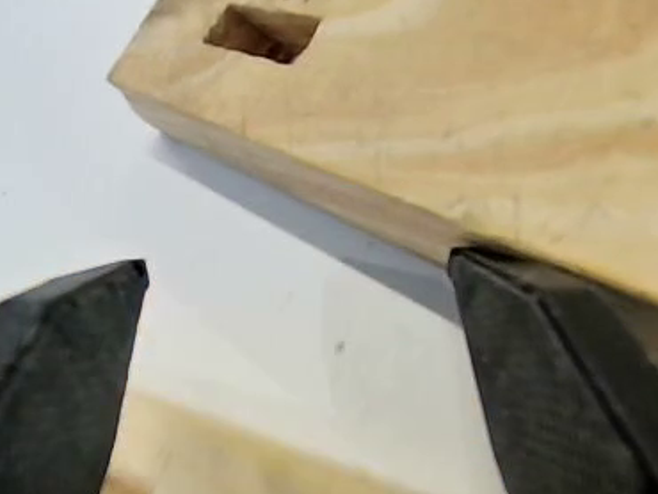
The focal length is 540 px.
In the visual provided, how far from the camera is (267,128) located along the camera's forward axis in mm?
126

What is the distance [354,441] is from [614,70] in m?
0.084

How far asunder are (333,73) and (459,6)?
2.9 centimetres

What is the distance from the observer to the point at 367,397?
0.118 m

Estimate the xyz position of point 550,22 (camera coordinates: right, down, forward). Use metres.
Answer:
(0.041, -0.042, 0.105)

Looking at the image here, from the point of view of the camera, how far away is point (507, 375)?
7.6cm

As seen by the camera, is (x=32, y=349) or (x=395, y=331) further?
(x=395, y=331)

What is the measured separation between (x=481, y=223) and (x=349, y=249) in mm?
48

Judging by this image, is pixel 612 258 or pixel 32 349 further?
pixel 612 258

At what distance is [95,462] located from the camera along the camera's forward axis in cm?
7.4

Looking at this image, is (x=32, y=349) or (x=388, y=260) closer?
(x=32, y=349)

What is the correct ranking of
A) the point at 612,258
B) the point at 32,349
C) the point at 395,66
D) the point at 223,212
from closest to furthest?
1. the point at 32,349
2. the point at 612,258
3. the point at 395,66
4. the point at 223,212

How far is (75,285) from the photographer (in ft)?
0.246

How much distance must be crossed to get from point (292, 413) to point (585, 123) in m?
0.083

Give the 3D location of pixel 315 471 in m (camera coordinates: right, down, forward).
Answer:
(-0.003, 0.046, 0.110)

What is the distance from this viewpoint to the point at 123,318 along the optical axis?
3.51 inches

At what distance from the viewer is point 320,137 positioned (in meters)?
0.117

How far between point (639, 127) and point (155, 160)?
14.9cm

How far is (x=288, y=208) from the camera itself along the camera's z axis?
0.152 meters

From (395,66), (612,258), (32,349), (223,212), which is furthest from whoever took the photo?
(223,212)

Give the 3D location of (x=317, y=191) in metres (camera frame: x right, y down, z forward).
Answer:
(-0.003, -0.014, 0.130)

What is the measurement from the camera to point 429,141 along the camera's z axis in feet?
0.345

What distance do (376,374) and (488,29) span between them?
0.074m
